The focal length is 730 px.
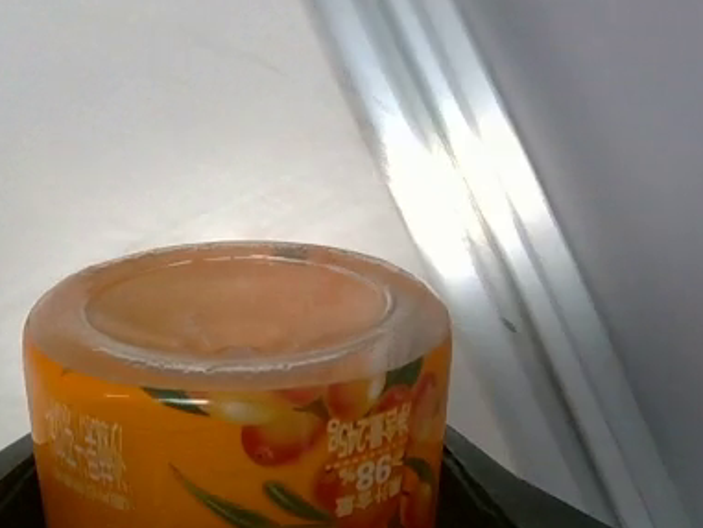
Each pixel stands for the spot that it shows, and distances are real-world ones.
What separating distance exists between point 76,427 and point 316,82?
19.3cm

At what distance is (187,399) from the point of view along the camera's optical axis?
0.082 meters

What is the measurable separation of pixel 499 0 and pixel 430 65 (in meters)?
0.030

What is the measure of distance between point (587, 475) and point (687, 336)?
0.188ft

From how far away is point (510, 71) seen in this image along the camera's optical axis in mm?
260

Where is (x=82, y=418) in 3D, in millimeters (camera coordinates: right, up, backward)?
(-34, -19, -87)

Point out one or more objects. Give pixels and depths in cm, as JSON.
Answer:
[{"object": "stubby orange bottle", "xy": [238, 445], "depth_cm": 8.3}, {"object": "metal rail", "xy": [469, 204], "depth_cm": 25.9}]

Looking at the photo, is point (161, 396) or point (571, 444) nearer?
point (161, 396)

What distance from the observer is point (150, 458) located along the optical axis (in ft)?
0.274

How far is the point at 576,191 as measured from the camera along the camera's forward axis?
25.5cm

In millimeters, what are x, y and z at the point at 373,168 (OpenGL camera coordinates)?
(7, 32, -258)

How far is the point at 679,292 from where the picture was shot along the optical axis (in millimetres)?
251

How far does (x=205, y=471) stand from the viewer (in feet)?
0.273

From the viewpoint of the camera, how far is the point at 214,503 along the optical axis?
8.4 cm

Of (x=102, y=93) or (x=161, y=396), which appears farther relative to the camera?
(x=102, y=93)

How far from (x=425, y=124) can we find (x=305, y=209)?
5.2 cm

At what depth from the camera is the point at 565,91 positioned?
25.6cm
